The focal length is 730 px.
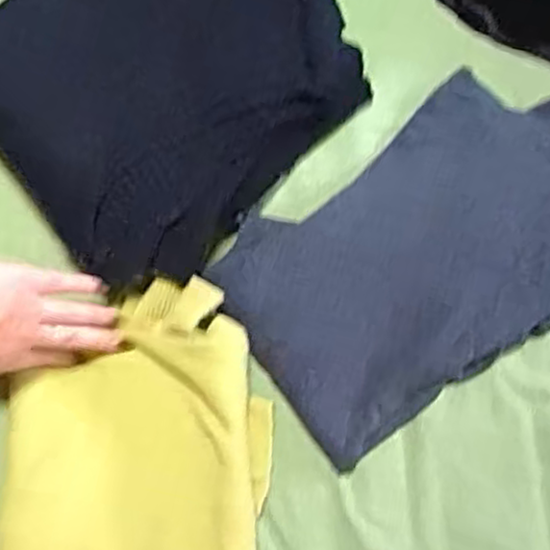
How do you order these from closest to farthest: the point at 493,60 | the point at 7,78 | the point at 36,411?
the point at 36,411 → the point at 7,78 → the point at 493,60

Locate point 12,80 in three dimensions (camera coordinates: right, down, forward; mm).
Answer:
(-201, -149, 540)

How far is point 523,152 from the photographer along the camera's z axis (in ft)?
1.843

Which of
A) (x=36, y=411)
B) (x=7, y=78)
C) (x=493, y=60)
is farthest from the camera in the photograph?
(x=493, y=60)

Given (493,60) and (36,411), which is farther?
(493,60)

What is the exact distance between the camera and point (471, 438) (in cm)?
53.1

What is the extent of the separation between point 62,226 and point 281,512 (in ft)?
0.855

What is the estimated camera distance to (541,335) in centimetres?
54.8

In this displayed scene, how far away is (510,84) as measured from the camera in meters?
0.604

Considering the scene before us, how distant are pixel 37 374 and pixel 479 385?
1.049 feet

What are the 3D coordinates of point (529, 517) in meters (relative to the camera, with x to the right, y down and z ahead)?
(0.173, 0.165, 0.514)

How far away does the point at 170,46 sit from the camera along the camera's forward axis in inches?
20.94

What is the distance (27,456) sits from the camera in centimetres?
47.7

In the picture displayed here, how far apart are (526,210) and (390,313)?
0.413 ft

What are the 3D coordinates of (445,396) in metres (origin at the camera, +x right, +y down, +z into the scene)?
(0.123, 0.087, 0.539)

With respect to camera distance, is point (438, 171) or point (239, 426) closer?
point (239, 426)

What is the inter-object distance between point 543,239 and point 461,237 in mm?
57

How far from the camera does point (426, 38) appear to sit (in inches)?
24.35

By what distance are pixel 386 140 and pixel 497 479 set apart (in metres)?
0.266

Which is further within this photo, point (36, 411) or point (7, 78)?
point (7, 78)

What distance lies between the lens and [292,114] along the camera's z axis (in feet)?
1.739

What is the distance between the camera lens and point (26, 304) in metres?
0.472

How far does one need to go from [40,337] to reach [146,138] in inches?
6.28
